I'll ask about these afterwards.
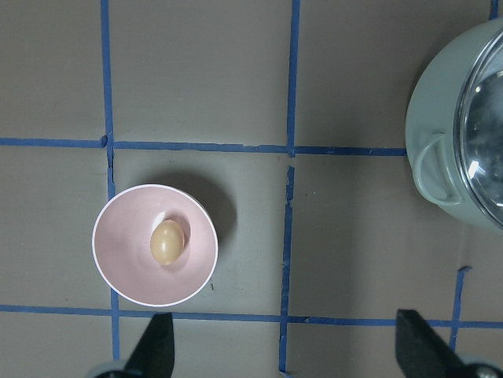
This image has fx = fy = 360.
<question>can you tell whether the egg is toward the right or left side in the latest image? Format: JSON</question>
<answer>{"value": "left"}</answer>
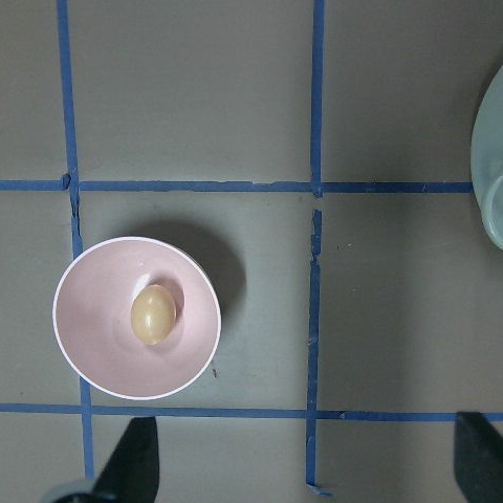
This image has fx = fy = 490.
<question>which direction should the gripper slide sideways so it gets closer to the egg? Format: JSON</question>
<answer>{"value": "left"}</answer>
